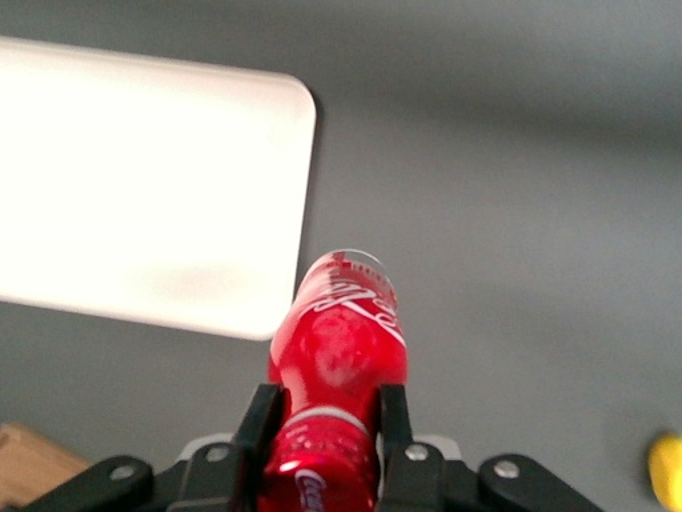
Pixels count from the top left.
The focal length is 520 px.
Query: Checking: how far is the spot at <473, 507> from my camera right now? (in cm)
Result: Around 10 cm.
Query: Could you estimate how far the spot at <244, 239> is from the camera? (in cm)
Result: Roughly 54 cm.
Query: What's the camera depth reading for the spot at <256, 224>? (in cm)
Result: Looks like 54 cm.
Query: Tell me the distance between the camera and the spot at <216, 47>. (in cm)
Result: Close to 51 cm.
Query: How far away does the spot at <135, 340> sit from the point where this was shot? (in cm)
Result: The depth is 57 cm.
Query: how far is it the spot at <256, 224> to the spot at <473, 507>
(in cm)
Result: ~46 cm
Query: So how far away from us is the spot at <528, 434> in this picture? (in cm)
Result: Roughly 56 cm from the viewpoint.
